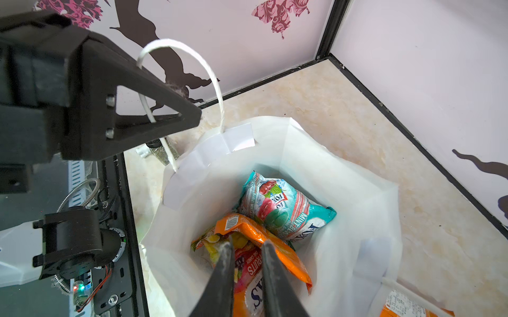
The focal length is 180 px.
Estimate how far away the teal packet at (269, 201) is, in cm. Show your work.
True size ~ 13.5 cm
Opposite edges: (243, 186), (316, 229)
Size in pixels = sqrt((316 - 243)**2 + (229 - 186)**2) = 85 px
Depth = focal length * true size / size in pixels = 180 * 13.5 / 85 = 28.6 cm
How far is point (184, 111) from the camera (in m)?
0.145
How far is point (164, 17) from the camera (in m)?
0.384
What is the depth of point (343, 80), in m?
0.572
